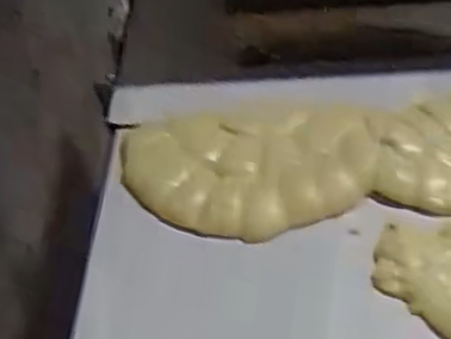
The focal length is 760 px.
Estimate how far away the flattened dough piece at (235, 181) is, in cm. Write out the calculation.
Opposite edges: (120, 173), (374, 173)
Physical size ≈ 21.2 cm
Size in the image = 374 - 120 = 254 px
Depth = focal length * physical size / size in the image = 760 * 21.2 / 254 = 63.4 cm
